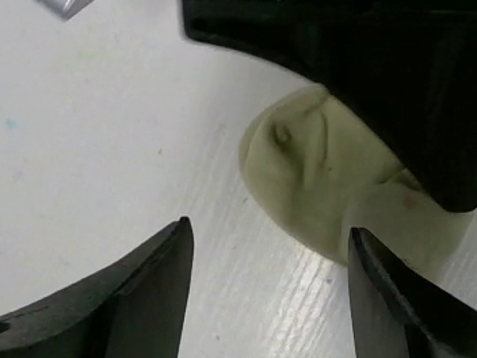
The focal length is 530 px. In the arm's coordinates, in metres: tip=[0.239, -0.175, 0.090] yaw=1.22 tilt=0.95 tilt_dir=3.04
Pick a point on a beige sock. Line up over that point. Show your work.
Beige sock: pixel (321, 174)
Going straight down, the gripper lands at: (329, 223)
Gap right in the picture ≈ -0.004 m
Gap up in the picture ≈ 0.020 m
Picture right, in the arm's axes = (cos(yaw), sin(yaw)) = (cos(1.22), sin(1.22)) = (0.344, 0.939)
Picture up, in the arm's axes = (-sin(yaw), cos(yaw)) = (-0.939, 0.344)
Move = gap right × picture right + gap up × picture up = -0.004 × (0.344, 0.939) + 0.020 × (-0.939, 0.344) = (-0.020, 0.003) m
Goal = tip + move = (0.239, -0.175) + (-0.020, 0.003) = (0.219, -0.172) m
Length of the move = √((-0.020)² + 0.003²) = 0.02022 m
Lined up before the move (within 0.02 m)? 0.02022 ≥ 0.02, so no
